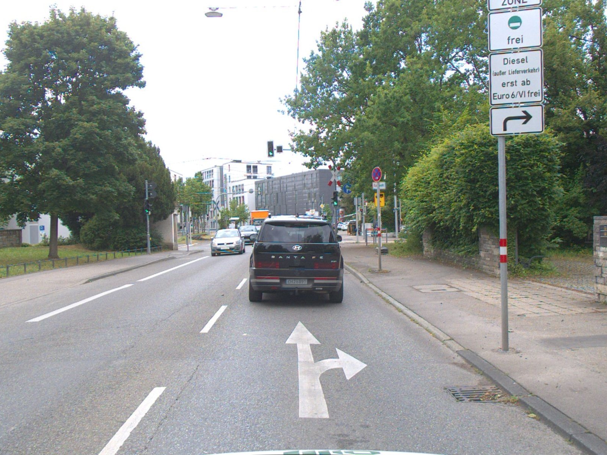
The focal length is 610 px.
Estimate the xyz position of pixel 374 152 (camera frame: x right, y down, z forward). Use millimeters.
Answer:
(3533, -3578, 30599)

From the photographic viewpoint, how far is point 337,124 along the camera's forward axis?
31084mm

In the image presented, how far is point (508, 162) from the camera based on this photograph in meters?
15.2

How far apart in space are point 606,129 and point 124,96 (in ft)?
74.2

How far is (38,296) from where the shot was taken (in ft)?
52.3

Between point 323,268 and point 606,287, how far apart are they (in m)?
4.86

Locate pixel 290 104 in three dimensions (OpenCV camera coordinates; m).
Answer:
(-0.65, -6.10, 31.67)

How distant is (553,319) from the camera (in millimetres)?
9182

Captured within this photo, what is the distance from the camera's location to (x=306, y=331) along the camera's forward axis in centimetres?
891

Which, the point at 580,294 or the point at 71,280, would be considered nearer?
the point at 580,294

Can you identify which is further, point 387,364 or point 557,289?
point 557,289

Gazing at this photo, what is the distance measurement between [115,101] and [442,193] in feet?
56.6

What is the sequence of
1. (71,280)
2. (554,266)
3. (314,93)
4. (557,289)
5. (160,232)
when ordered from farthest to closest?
(160,232) > (314,93) > (71,280) > (554,266) > (557,289)

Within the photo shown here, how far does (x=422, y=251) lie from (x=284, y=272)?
47.7ft

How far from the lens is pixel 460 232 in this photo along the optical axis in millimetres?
17389

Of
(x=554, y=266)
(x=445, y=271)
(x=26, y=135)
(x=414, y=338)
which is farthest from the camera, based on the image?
(x=26, y=135)

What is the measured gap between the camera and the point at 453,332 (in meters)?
8.60

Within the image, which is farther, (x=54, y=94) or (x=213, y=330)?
(x=54, y=94)

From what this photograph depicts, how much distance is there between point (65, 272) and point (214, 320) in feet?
50.9

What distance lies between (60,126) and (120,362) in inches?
917

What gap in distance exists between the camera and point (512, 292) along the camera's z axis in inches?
496

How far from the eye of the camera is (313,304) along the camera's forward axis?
1201 centimetres

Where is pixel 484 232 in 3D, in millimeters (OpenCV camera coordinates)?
(4979, 126, 16916)
